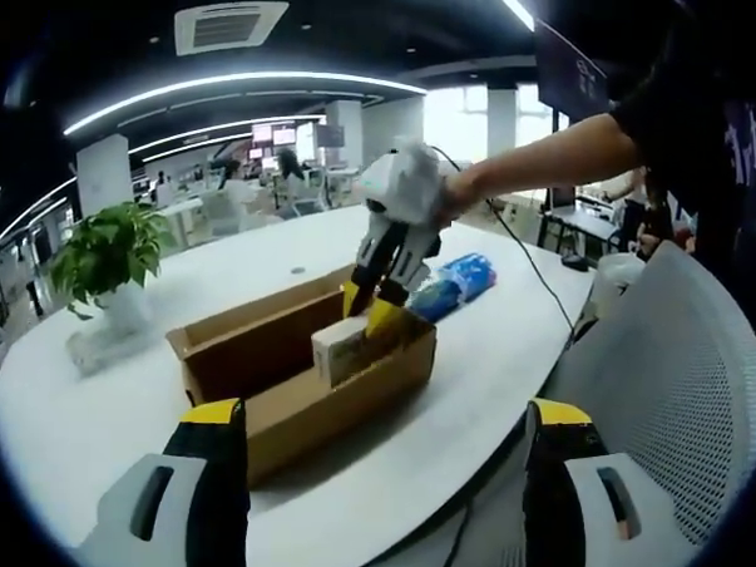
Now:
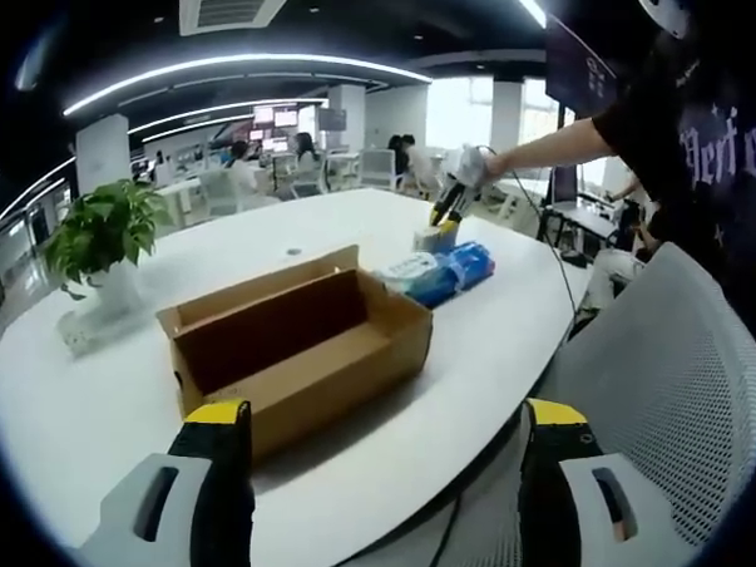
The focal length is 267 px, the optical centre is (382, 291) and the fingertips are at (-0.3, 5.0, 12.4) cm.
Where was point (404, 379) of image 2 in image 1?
[410, 392]
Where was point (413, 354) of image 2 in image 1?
[418, 367]
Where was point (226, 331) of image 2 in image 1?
[234, 350]
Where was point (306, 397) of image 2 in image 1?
[314, 412]
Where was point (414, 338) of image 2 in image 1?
[418, 351]
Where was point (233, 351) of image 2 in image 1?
[243, 370]
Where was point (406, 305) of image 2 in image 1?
[410, 319]
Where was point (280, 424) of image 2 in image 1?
[288, 440]
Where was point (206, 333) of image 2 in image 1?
[215, 352]
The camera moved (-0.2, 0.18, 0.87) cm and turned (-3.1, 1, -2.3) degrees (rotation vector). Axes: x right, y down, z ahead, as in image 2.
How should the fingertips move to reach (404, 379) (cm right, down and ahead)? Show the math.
In image 1: (410, 392)
Lens distortion: small
With the camera's turn undone = (410, 392) rotated by (3.1, -1, 2.3) degrees = (401, 377)
Shift in x = 401 − 404 = -3 px, too small to triangulate
Depth ≈ 32.8 cm
Right of the camera ≈ 2.8 cm
Down from the camera ≈ 11.2 cm
Offset = (right, down, depth) − fingertips = (2.8, 11.2, 32.8) − (-0.3, 5.0, 12.4) = (3.1, 6.2, 20.4) cm
Between the fingers? no
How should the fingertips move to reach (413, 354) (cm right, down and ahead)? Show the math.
In image 1: (418, 367)
Lens distortion: small
With the camera's turn undone = (418, 367) rotated by (3.1, -1, 2.3) degrees = (410, 353)
Shift in x = 410 − 413 = -3 px, too small to triangulate
Depth ≈ 31.4 cm
Right of the camera = (x − centre x) × depth ÷ focal length = (413 − 382) × 31.4 ÷ 267 = 3.6 cm
Down from the camera = (y − centre y) × depth ÷ focal length = (354 − 291) × 31.4 ÷ 267 = 7.4 cm
Offset = (right, down, depth) − fingertips = (3.6, 7.4, 31.4) − (-0.3, 5.0, 12.4) = (3.9, 2.4, 19.0) cm
Between the fingers? no
